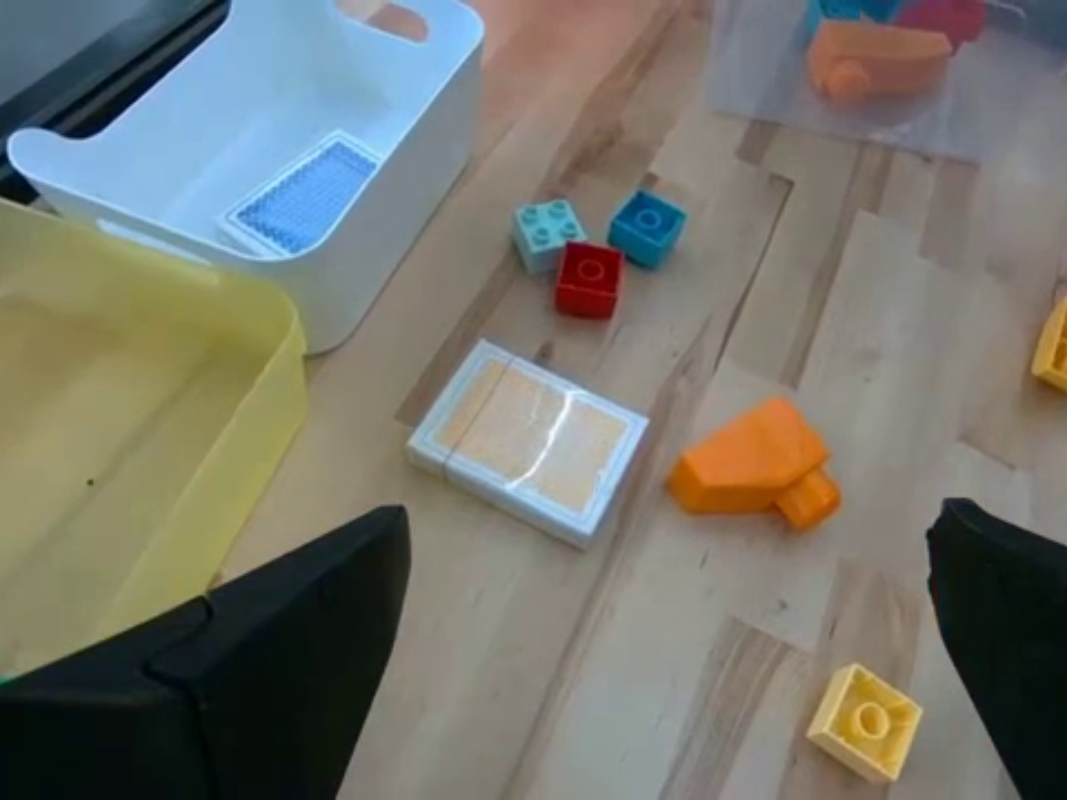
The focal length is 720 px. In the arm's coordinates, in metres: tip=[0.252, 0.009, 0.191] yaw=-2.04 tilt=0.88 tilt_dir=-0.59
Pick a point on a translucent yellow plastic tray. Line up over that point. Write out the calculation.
Translucent yellow plastic tray: at (96, 392)
Where the gripper would land: (550, 712)
Gap right in the image: about -0.212 m
Gap up in the image: about 0.129 m
Image right, in the arm's axes = (cos(yaw), sin(yaw)) = (cos(-2.04), sin(-2.04)) = (-0.452, -0.892)
Image up, in the arm's axes = (-sin(yaw), cos(yaw)) = (0.892, -0.452)
Move = gap right * image right + gap up * image up = -0.212 * (-0.452, -0.892) + 0.129 * (0.892, -0.452) = (0.211, 0.131) m
New position = tip + move = (0.252, 0.009) + (0.211, 0.131) = (0.463, 0.140) m
Distance to move = sqrt(0.211^2 + 0.131^2) = 0.248 m
Lined up to begin with (within 0.02 m)? 0.248 >= 0.02, so no
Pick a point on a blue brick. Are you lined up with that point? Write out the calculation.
Blue brick: at (650, 221)
Where the gripper would land: (550, 712)
Gap right in the image: about 0.045 m
Gap up in the image: about 0.254 m
Image right, in the arm's axes = (cos(yaw), sin(yaw)) = (cos(-2.04), sin(-2.04)) = (-0.452, -0.892)
Image up, in the arm's axes = (-sin(yaw), cos(yaw)) = (0.892, -0.452)
Move = gap right * image right + gap up * image up = 0.045 * (-0.452, -0.892) + 0.254 * (0.892, -0.452) = (0.206, -0.155) m
New position = tip + move = (0.252, 0.009) + (0.206, -0.155) = (0.458, -0.146) m
Distance to move = sqrt(0.206^2 + (-0.155)^2) = 0.258 m
Lined up (within 0.02 m)? 0.258 >= 0.02, so no
